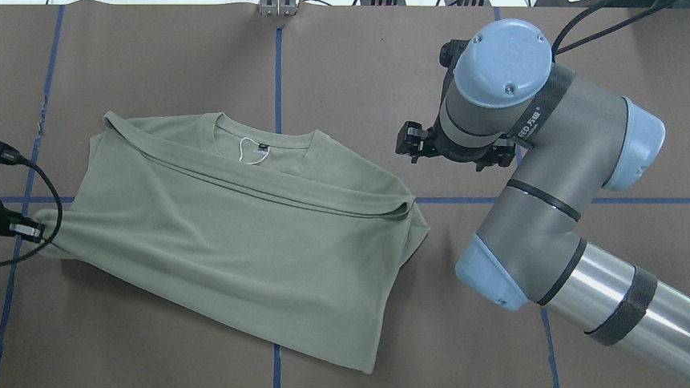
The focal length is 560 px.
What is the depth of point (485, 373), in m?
0.802
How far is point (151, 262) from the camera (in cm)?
82.7
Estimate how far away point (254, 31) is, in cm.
102.0
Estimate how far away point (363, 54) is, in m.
1.006
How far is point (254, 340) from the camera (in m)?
0.817
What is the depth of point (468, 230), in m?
0.889
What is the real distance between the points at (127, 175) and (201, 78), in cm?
22.8
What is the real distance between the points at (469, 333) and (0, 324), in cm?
69.0
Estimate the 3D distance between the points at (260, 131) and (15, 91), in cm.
43.4
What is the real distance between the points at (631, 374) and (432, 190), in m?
0.393
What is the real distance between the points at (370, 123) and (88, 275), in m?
0.521
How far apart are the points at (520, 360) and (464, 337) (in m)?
0.086
